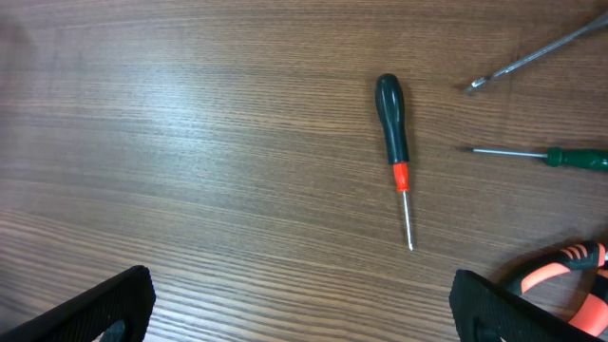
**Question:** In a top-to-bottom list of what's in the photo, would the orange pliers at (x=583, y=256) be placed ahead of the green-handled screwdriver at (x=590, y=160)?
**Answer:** No

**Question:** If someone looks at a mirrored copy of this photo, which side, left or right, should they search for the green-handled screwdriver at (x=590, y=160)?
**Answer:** Left

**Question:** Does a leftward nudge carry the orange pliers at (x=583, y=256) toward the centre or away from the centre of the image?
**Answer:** Toward the centre

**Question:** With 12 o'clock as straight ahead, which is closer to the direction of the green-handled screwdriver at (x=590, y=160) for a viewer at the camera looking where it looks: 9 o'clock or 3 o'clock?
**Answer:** 3 o'clock

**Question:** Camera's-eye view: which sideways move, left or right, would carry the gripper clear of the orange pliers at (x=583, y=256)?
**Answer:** Left

